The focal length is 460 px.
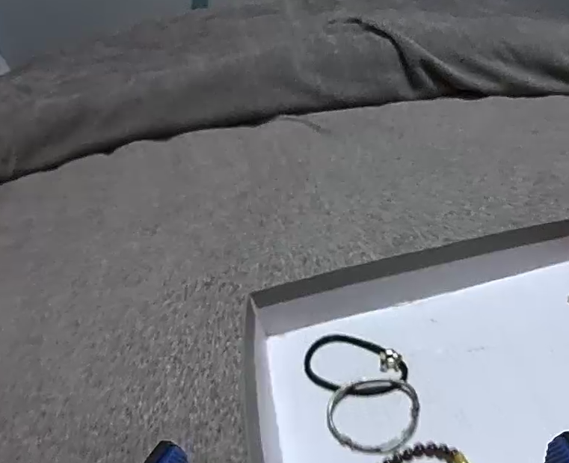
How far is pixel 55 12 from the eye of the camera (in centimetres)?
188.0

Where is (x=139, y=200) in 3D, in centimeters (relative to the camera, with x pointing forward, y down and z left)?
(51.5, -4.0, 16.8)

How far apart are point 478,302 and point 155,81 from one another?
2.021 ft

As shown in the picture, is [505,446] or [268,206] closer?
[505,446]

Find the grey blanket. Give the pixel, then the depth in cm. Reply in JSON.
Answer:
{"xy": [107, 270], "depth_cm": 39.9}

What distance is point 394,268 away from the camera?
28.1 centimetres

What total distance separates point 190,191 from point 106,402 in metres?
0.28

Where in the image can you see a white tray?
[263,434]

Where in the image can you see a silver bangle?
[372,416]

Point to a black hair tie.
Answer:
[324, 349]

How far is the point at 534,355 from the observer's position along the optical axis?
0.745ft

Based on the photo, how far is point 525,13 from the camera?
953mm

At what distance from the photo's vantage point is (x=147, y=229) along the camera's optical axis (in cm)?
44.9

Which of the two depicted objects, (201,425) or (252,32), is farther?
(252,32)

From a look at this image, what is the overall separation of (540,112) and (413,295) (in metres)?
0.45

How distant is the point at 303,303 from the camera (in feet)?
0.93

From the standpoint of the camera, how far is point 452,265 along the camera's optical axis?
0.28m

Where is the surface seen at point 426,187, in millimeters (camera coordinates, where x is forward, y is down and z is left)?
(420, -44, -132)

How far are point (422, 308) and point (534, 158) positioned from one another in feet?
0.91

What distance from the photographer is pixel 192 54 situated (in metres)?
0.80

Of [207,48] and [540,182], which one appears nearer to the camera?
[540,182]
